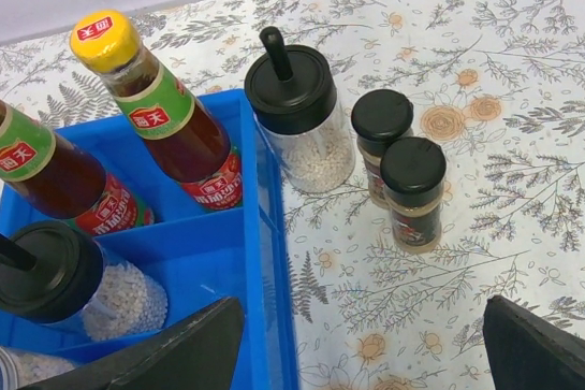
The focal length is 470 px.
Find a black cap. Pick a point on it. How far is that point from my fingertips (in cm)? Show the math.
Where the fingertips would meet: at (360, 307), depth ≈ 14.9 cm
Black cap: at (290, 89), depth ≈ 31.4 cm
Forward = object depth - fingertip depth = 31.4 - 14.9 = 16.5 cm
Right of the fingertips ≈ -4.8 cm
Down from the fingertips ≈ -12.7 cm
Distance = √(forward² + right² + down²) = √(16.5² + (-4.8)² + (-12.7)²) = 21.4 cm
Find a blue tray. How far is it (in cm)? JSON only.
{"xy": [215, 255], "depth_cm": 39.3}
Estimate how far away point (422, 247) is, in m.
0.364
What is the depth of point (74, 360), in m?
0.325
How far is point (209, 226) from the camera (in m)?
0.357
